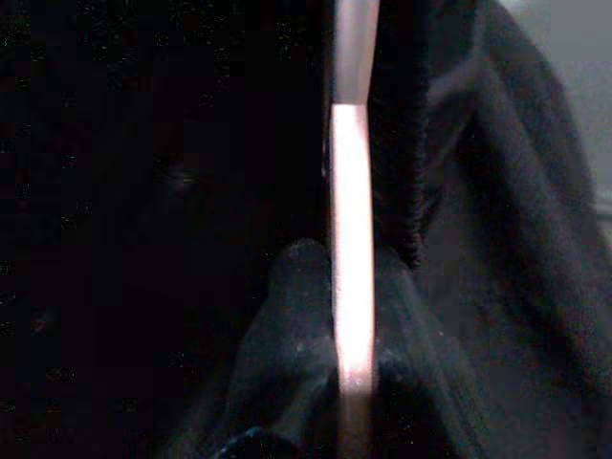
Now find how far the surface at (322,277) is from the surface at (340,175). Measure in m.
Straight line: 0.02 m.
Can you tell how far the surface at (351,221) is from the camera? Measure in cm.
Roughly 7 cm.
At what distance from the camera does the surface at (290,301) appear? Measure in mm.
About 63 mm from the camera.
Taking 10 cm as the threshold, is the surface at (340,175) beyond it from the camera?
No.
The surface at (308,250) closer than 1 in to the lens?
No.
